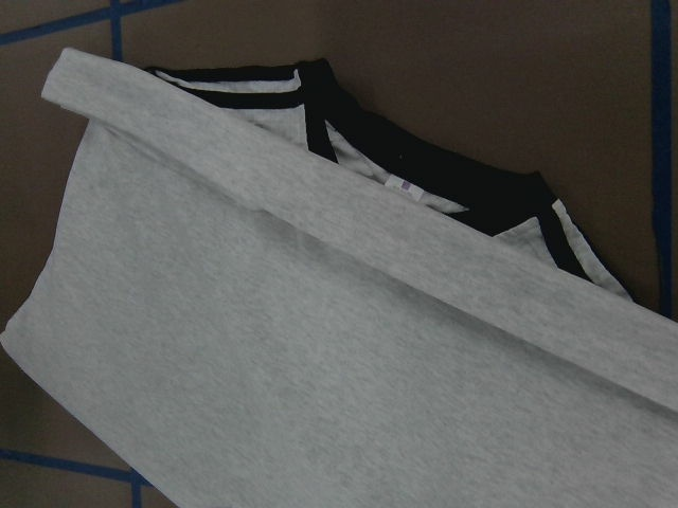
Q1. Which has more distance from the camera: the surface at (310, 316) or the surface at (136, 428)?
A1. The surface at (136, 428) is deeper.

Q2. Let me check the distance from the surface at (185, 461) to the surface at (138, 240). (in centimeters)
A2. Around 18.4 cm, point to point.

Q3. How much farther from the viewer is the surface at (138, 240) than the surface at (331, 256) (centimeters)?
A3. My estimate is 5.6 cm.

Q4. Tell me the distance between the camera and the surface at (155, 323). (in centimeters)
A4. It's roughly 39.9 cm from the lens.

